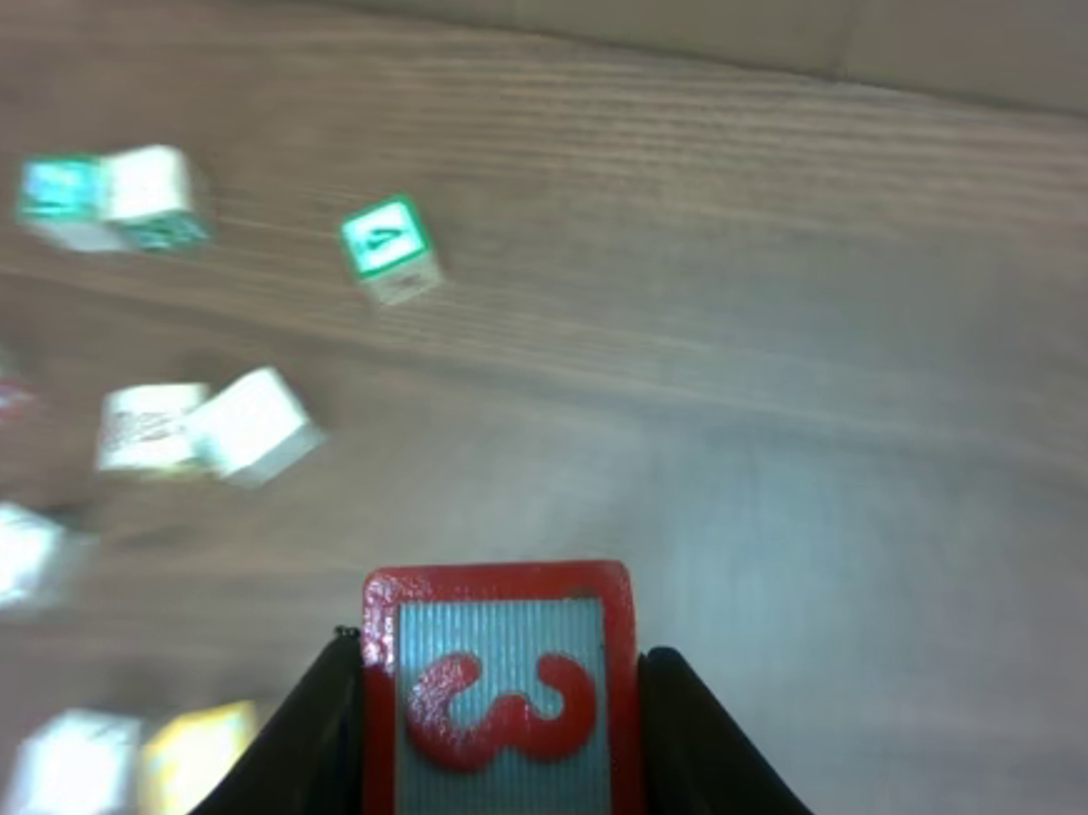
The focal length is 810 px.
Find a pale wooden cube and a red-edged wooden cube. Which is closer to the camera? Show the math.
Pale wooden cube: pixel (253, 433), depth ~ 30.4 cm
Red-edged wooden cube: pixel (498, 641), depth ~ 8.6 cm
Compare the depths: 8.6 < 30.4
Answer: red-edged wooden cube
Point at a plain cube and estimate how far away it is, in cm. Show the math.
Position in the image: (393, 261)
Edge pixels: (370, 207), (410, 296)
Size in pixels = sqrt((410 - 370)**2 + (296 - 207)**2) = 98 px
Physical size ~ 3.9 cm
Distance from the camera = focal length * physical size / size in pixels = 810 * 3.9 / 98 = 32.2 cm
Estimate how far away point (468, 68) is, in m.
0.38
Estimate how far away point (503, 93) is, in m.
0.37
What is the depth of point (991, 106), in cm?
34.6
